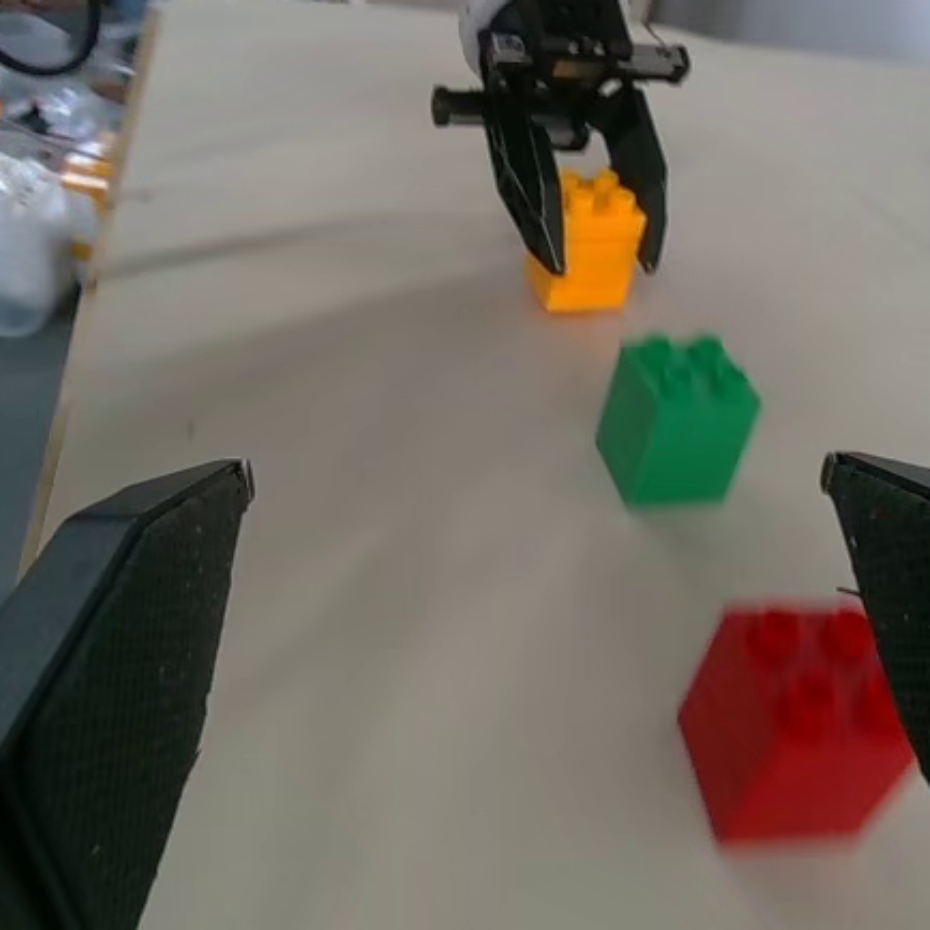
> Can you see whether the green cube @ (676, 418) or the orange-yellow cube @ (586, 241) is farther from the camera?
orange-yellow cube
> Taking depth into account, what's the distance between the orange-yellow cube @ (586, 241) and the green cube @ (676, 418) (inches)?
4.1
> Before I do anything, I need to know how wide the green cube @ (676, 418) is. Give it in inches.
1.8
